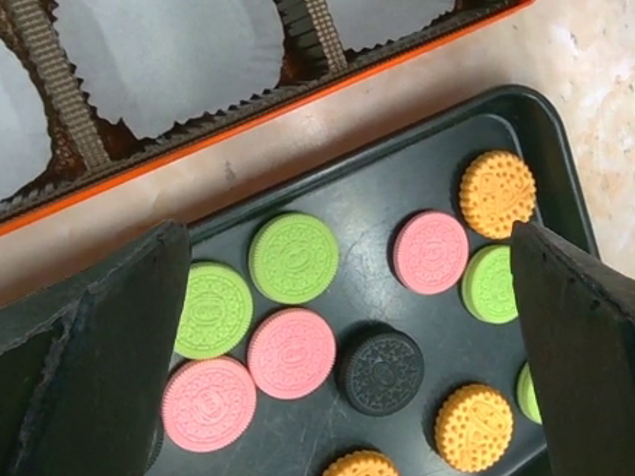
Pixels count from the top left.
what is distance of the black cookie near (381, 362) to the camera The image puts the black cookie near (381, 362) at a depth of 32.0 centimetres.
what is distance of the black tray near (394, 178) to the camera The image puts the black tray at a depth of 33.1 centimetres.
what is distance of the orange cookie near (496, 181) to the camera The image puts the orange cookie near (496, 181) at a depth of 34.5 centimetres.
Gripper needs to go left or right to reach the black cookie near (381, 362)? To center on the black cookie near (381, 362), the arm must translate right.
On which side, left or right, of the fingers is the orange cookie near (496, 181)? With the gripper as reference, the orange cookie near (496, 181) sits to the right.
The black tray, left or right of the fingertips, and how much? To be in line with the black tray, the fingertips should slide 2.4 centimetres to the right.
